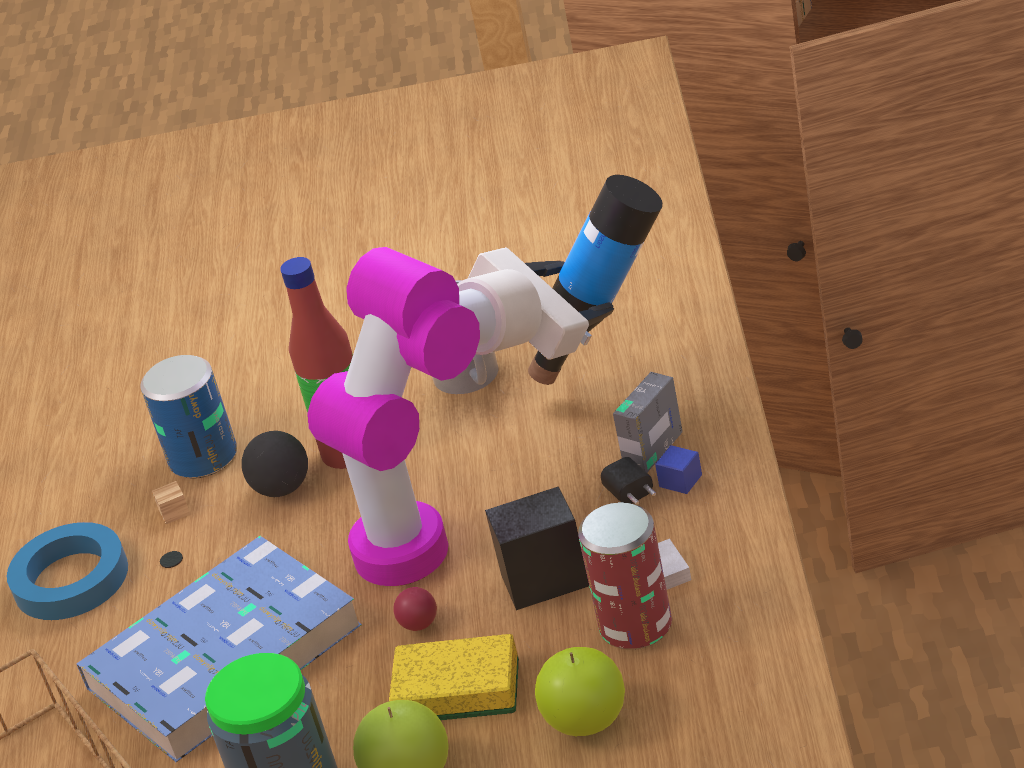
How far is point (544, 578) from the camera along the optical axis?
1.985 meters

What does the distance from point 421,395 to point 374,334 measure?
0.340 m

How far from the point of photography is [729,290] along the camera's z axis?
7.670 feet

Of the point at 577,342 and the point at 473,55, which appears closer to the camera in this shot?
the point at 577,342

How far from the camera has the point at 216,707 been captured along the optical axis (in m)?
1.751

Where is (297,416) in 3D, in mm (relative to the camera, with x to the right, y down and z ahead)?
(-226, 34, 2300)

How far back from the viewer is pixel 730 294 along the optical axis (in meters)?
2.332

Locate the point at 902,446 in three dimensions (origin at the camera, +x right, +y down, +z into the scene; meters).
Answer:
(0.555, 0.089, 3.095)

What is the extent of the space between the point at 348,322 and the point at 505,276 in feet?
1.388

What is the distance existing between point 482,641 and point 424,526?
0.173m

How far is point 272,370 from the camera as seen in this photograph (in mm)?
2375

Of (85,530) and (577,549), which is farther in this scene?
(85,530)

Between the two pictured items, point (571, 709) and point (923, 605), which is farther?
point (923, 605)

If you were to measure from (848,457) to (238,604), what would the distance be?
129.3 cm

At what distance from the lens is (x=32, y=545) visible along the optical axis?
216.8 centimetres

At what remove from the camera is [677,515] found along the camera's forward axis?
2.062m

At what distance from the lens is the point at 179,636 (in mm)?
2003
